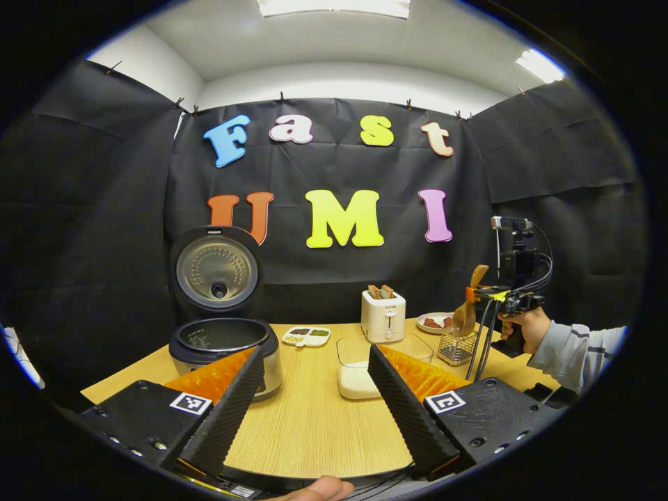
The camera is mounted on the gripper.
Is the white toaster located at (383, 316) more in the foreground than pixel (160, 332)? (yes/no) yes
